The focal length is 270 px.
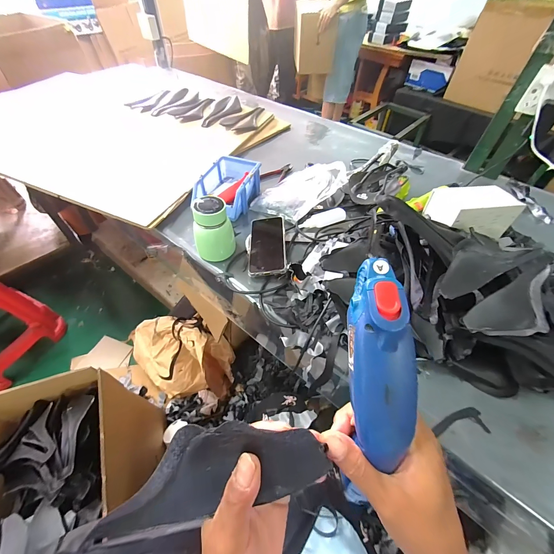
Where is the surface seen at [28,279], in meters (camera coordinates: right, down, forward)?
(-1.379, 0.013, 1.450)

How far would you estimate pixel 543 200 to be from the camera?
73.4 cm

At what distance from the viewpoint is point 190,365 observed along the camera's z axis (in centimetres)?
110.0

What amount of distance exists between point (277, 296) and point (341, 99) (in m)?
2.438

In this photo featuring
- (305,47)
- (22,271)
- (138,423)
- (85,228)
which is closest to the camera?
(138,423)

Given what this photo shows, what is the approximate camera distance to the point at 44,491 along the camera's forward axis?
1.794ft

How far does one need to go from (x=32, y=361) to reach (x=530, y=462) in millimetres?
1748

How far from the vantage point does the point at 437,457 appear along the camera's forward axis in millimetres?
190

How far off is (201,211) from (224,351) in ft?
2.245

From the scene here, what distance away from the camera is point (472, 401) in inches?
16.68

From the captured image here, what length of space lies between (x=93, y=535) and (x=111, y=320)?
1.460 meters

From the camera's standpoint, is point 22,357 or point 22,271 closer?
point 22,357

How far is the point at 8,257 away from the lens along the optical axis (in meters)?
1.462

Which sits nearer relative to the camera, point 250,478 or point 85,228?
point 250,478

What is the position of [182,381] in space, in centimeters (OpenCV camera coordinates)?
(-38.6, 42.2, 109.4)

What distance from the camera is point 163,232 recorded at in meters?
0.650

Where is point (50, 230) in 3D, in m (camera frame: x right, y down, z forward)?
(-1.433, -0.295, 1.649)

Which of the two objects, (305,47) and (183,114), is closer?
(183,114)

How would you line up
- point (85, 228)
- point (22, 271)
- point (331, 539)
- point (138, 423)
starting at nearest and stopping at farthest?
point (331, 539)
point (138, 423)
point (22, 271)
point (85, 228)

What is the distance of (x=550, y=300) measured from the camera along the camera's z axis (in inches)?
16.90

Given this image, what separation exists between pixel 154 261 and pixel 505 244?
142.4 centimetres

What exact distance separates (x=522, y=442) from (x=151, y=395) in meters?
1.236

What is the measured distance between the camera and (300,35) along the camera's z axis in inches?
77.90
